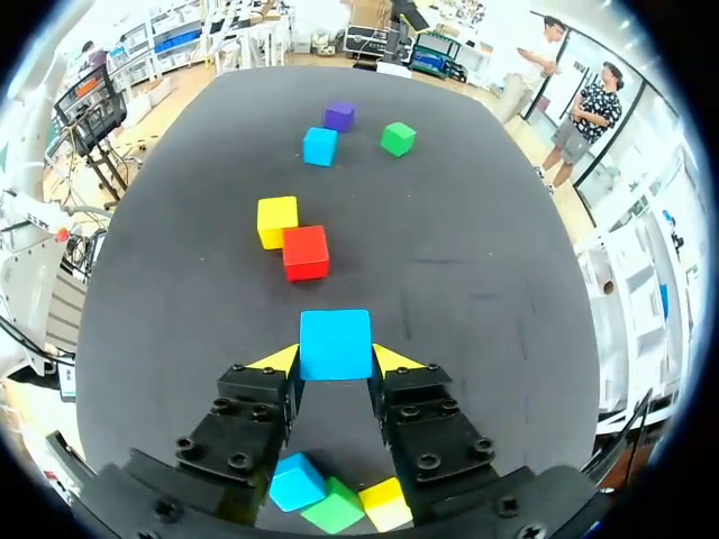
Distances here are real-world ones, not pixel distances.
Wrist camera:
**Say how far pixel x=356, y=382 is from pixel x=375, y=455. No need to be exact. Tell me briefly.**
About 60 mm apart.

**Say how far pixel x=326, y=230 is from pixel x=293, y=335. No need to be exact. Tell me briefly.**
About 93 mm apart.

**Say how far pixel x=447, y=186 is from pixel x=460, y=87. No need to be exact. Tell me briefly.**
About 3812 mm apart.

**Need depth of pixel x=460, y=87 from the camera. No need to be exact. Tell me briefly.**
Looks like 2553 mm.

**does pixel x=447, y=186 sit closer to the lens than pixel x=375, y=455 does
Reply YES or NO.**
NO

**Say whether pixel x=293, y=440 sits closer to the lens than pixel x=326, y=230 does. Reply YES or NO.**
YES

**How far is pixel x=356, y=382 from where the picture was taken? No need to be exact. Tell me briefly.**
152 mm, roughly.

